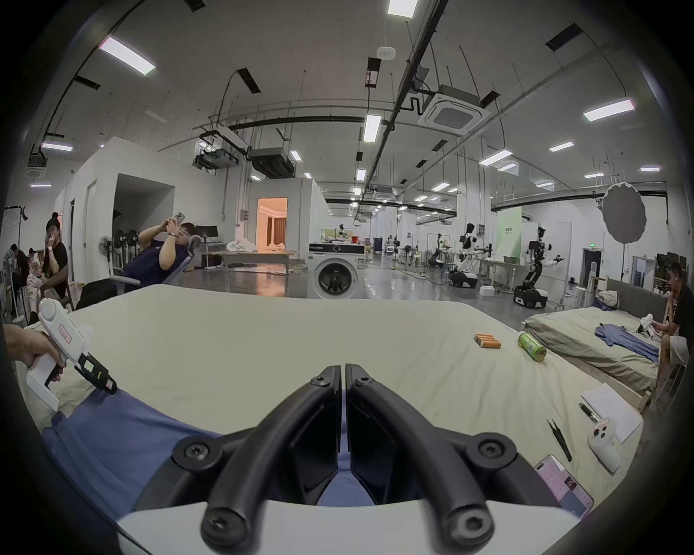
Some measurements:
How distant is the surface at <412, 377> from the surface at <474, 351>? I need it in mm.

262

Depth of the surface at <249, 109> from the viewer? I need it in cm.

448.6

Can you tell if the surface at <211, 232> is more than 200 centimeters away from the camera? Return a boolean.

true

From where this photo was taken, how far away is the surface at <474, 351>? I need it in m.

0.530

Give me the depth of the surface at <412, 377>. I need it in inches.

16.8

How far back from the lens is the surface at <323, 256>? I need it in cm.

210.0

